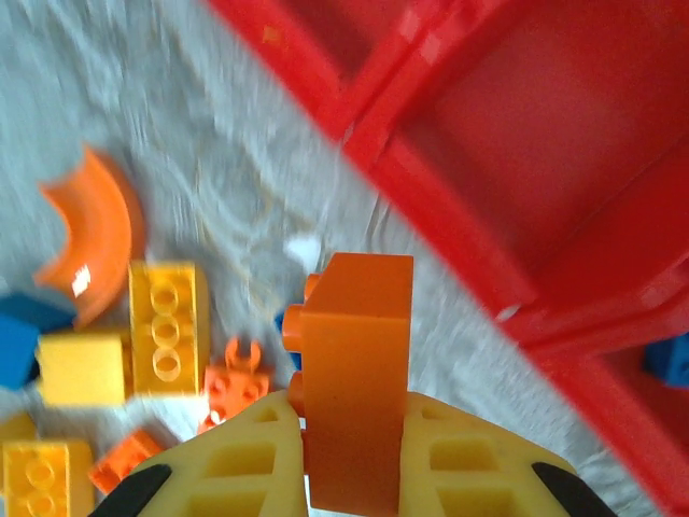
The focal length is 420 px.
Quick sanity check: the orange brick at x=356, y=354 more than 3.3 cm out from the camera? (yes/no) yes
Camera-to-point at x=514, y=306 range? (in cm) Digits only. 18.2
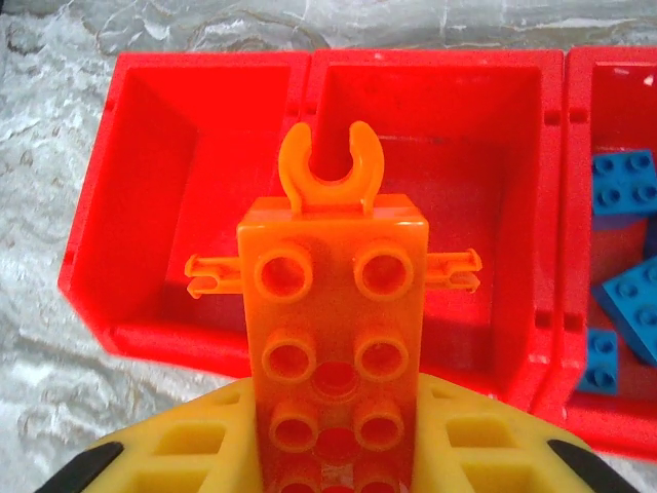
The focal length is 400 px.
Quick sanity check: the long orange brick at x=334, y=349 more than 3 cm out from the camera? (yes/no) yes
Camera-to-point at x=407, y=425 range? (in cm) Digits only. 7.6
